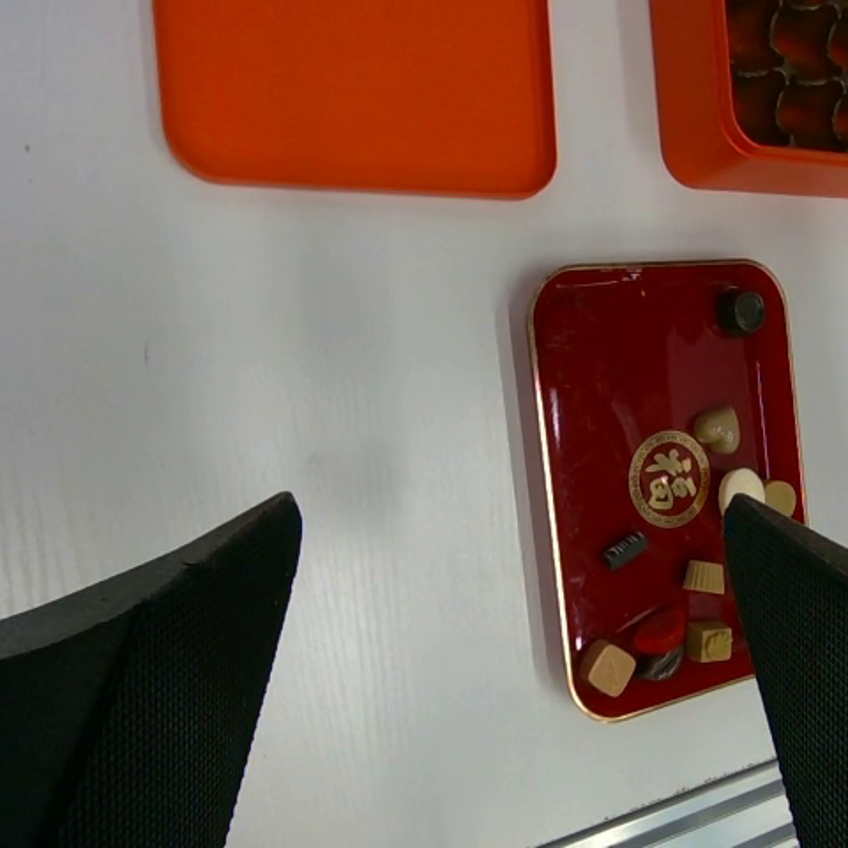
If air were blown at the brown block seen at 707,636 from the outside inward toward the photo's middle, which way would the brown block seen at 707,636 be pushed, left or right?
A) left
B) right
A)
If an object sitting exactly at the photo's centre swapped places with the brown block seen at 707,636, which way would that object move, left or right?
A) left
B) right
B)
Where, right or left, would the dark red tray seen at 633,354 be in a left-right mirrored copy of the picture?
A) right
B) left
B)
